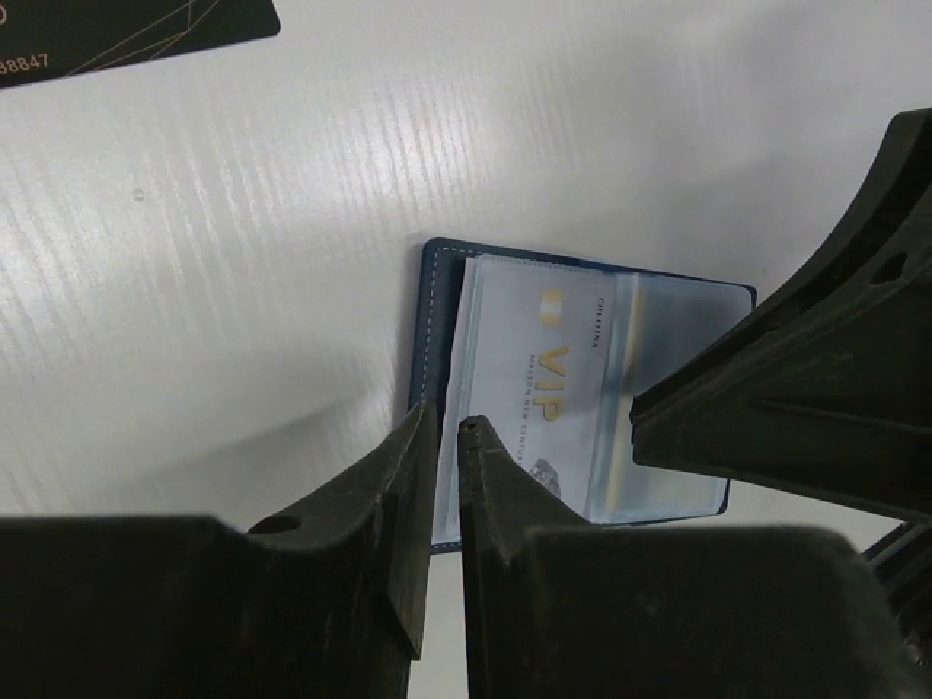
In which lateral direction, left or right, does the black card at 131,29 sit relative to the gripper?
left
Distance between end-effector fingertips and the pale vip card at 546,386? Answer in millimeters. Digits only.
59
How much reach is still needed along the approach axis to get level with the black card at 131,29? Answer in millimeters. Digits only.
72
